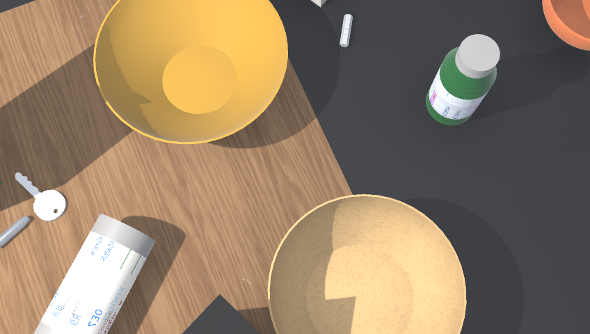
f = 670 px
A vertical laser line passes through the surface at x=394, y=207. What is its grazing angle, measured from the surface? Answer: ~12°
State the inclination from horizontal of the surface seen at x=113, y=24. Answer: ~60°
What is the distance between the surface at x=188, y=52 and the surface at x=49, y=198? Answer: ~17.3 cm
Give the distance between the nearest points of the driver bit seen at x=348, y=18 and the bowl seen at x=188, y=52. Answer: ~6.9 cm
